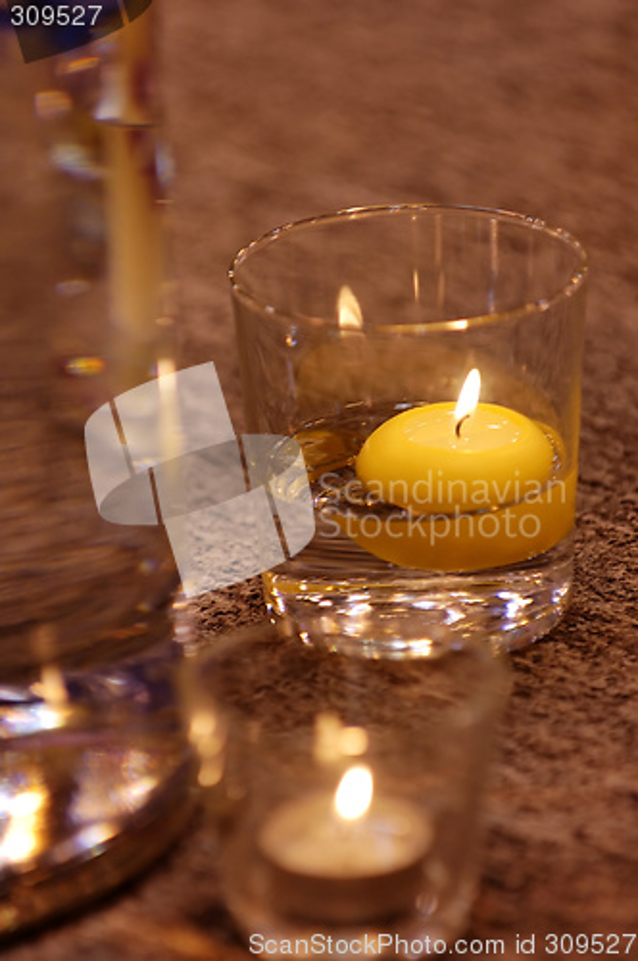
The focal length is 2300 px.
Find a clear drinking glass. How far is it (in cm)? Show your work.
Position in the image: (431, 460)
Edges: (392, 210), (454, 633)
Apparent size = √((454 - 392)² + (633 - 210)²) = 428 px
Real size ≈ 9.9 cm
Distance = focal length · real size / apparent size = 2300 · 9.9 / 428 = 53.2 cm
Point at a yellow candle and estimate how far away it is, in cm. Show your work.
Position in the image: (464, 487)
Edges: (341, 519), (575, 481)
Apparent size = √((575 - 341)² + (519 - 481)²) = 237 px
Real size ≈ 5.4 cm
Distance = focal length · real size / apparent size = 2300 · 5.4 / 237 = 52.4 cm
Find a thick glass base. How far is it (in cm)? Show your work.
Position in the image: (421, 606)
Edges: (271, 610), (567, 598)
Apparent size = √((567 - 271)² + (610 - 598)²) = 296 px
Real size ≈ 6.8 cm
Distance = focal length · real size / apparent size = 2300 · 6.8 / 296 = 52.8 cm
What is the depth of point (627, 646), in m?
0.54
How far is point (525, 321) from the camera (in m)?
0.52
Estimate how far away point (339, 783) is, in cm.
43.9
